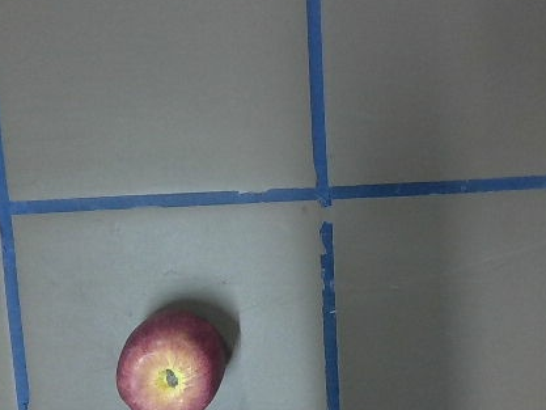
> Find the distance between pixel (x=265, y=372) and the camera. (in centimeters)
Around 46.3 cm
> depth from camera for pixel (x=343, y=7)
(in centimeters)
Around 43.7 cm
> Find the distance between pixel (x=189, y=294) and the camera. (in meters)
Around 0.461 m
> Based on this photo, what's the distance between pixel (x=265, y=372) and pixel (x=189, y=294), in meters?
Around 0.084 m
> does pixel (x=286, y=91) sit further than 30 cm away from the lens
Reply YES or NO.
YES
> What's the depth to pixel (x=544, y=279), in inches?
Around 17.5 in
